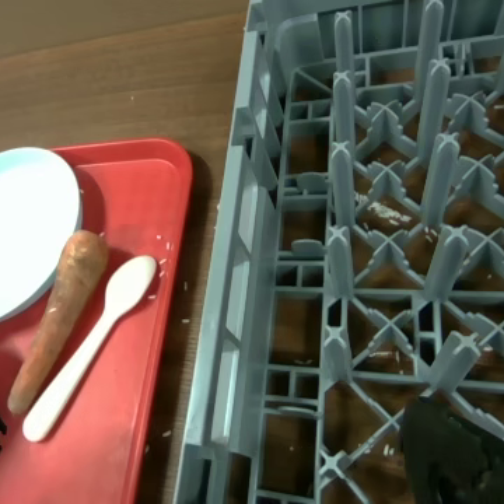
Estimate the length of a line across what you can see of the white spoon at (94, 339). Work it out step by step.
Real size ≈ 15.5 cm
Opposite edges: (32, 441), (145, 257)
Apparent size = sqrt((145 - 32)^2 + (441 - 257)^2) = 216 px
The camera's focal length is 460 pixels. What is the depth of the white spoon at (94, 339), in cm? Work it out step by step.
Depth = focal length * real size / apparent size = 460 * 15.5 / 216 = 33.0 cm
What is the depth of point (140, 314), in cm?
34.3
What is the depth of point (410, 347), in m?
0.259
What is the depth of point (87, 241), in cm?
34.9
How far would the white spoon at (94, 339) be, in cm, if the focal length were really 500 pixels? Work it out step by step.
Depth = focal length * real size / apparent size = 500 * 15.5 / 216 = 35.9 cm
